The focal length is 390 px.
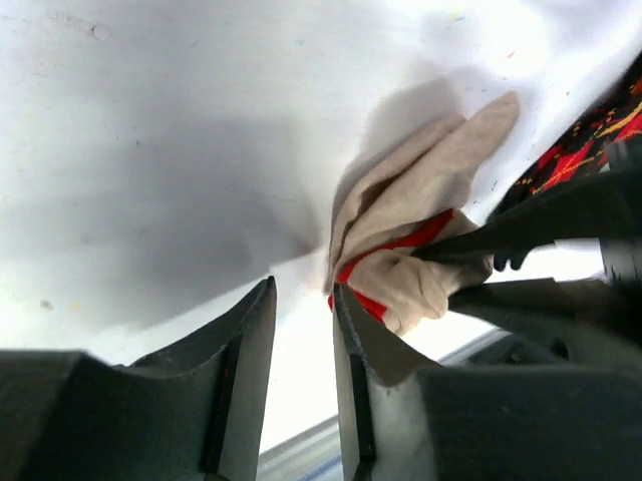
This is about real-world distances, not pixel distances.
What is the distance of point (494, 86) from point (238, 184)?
0.418ft

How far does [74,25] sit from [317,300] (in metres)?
0.141

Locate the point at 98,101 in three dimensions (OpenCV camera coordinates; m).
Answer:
(-0.053, -0.034, 0.092)

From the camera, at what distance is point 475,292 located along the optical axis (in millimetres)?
168

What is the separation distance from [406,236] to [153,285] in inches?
4.35

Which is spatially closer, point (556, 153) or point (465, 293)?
point (465, 293)

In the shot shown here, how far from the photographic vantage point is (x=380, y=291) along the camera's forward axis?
159mm

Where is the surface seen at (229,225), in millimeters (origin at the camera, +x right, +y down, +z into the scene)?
(-31, -6, 135)

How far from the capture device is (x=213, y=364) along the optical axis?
7.2 centimetres

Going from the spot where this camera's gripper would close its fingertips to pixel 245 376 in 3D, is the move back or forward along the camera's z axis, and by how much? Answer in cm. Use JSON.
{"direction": "back", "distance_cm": 6.0}

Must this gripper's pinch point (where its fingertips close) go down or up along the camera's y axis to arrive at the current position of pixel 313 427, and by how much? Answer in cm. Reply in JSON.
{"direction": "down", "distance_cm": 11.3}

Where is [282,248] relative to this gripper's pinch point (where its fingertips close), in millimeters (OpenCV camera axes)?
(-9, -16, 8)

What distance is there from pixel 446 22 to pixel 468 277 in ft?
0.342

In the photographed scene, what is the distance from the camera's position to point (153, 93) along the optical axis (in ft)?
0.322

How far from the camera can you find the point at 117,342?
136 millimetres

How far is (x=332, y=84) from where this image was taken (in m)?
0.127

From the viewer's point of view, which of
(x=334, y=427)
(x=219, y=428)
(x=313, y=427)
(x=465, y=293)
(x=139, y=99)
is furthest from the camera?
(x=334, y=427)

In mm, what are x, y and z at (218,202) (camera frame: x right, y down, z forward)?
(-33, -13, 127)

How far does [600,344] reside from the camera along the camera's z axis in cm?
10.9

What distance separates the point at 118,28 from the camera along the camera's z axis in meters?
0.087

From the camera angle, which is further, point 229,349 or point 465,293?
point 465,293

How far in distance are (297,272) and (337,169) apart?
0.048 metres

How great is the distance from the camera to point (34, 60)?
0.268 feet

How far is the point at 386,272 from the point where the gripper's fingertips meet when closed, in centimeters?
3.9

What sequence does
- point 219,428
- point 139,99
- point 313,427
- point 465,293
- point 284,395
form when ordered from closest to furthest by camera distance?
point 219,428 → point 139,99 → point 465,293 → point 284,395 → point 313,427

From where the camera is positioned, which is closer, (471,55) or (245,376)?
(245,376)

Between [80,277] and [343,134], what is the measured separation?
97 mm
